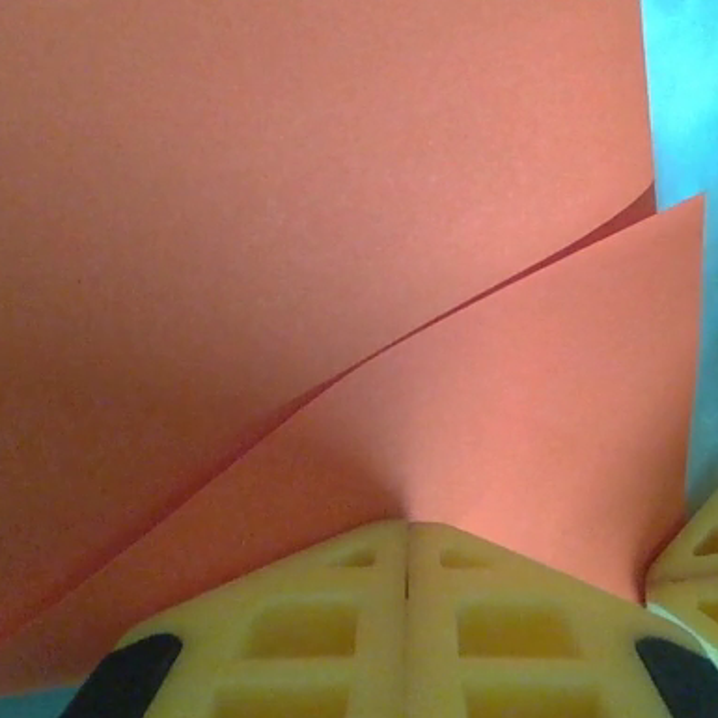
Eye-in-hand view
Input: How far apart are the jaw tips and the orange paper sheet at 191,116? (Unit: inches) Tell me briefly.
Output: The distance from the fingertips to the orange paper sheet at 191,116 is 2.4 inches.
